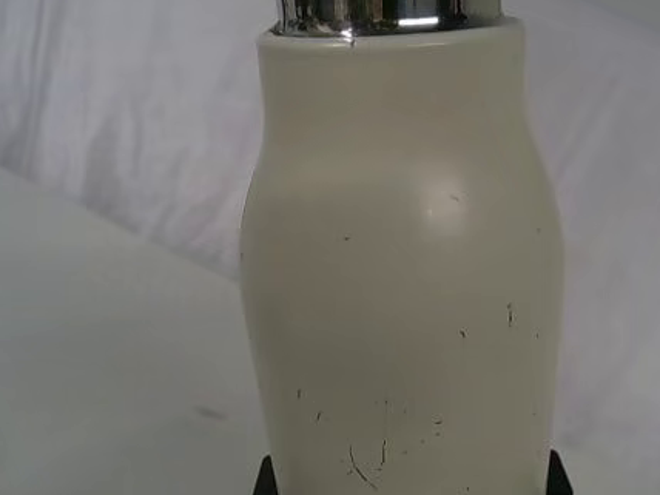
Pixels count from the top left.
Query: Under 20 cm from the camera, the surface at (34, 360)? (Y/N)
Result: N
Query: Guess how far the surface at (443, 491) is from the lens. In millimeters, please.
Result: 119 mm
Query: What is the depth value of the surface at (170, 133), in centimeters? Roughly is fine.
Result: 64 cm
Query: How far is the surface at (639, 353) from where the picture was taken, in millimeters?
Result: 483 mm
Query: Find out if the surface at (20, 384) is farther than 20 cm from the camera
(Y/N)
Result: Y
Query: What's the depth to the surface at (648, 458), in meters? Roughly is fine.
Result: 0.50 m
